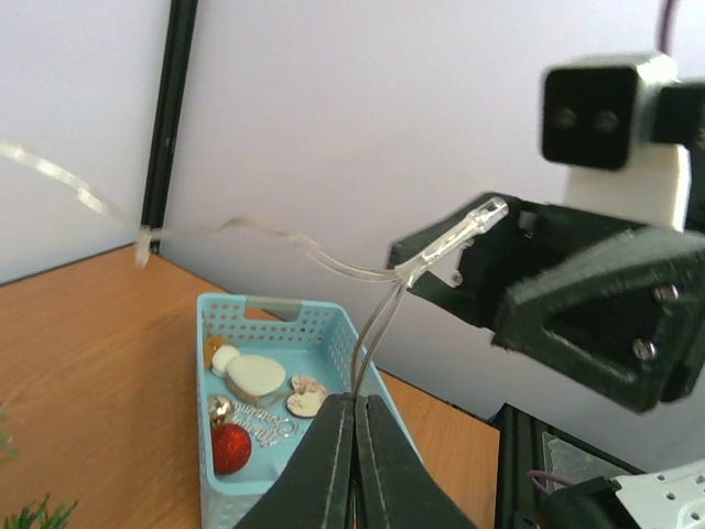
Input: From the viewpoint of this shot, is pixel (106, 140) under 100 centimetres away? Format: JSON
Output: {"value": true}
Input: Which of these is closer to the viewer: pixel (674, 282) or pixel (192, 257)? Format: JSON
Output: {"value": "pixel (674, 282)"}
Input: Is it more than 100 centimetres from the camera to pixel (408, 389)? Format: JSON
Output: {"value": false}
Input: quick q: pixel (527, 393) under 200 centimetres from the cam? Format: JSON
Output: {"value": true}
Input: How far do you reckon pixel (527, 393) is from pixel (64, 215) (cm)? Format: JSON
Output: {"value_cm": 78.2}
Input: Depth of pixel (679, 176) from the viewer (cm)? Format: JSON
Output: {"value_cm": 17.1}
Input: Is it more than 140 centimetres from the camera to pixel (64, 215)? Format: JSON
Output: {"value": false}
